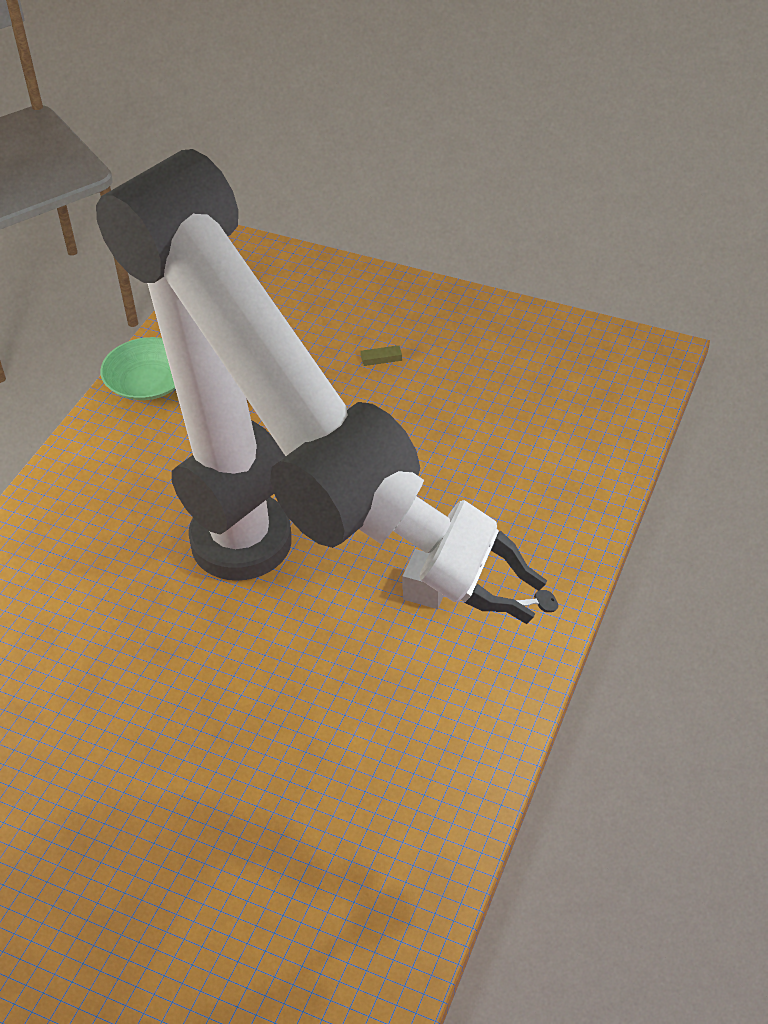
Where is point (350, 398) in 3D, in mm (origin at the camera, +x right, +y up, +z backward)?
(-51, 172, -2010)

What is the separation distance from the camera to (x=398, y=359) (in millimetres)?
2061

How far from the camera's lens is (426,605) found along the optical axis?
1.741 metres

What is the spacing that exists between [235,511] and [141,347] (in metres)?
0.503

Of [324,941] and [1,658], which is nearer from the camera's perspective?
[324,941]

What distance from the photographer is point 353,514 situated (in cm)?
131.5

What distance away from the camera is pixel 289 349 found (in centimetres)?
136.9

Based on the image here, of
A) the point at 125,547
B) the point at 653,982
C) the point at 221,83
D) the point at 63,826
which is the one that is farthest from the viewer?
the point at 221,83

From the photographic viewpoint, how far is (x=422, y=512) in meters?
1.354

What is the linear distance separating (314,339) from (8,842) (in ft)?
3.046

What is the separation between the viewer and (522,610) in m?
1.356

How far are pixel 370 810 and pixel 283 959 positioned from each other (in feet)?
0.657

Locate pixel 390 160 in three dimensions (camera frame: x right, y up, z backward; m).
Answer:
(0.020, 1.068, -4.033)

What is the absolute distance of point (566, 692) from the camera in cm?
164.6

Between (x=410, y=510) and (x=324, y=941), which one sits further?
(x=324, y=941)

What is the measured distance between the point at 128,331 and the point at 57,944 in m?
2.312

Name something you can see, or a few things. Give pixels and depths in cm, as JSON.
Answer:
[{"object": "bowl", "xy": [138, 370], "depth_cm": 205.7}]

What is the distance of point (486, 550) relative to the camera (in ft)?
4.501
